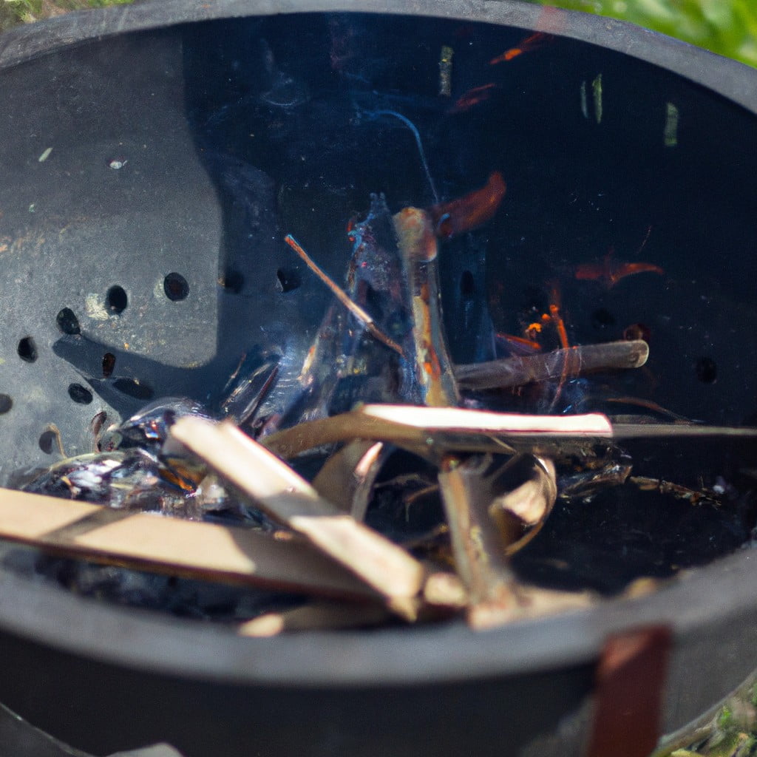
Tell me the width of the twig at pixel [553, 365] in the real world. Approximately 1.4 centimeters.
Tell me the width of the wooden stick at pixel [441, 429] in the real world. Approximately 2.2 centimeters.
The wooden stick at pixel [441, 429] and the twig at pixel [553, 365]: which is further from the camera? The twig.
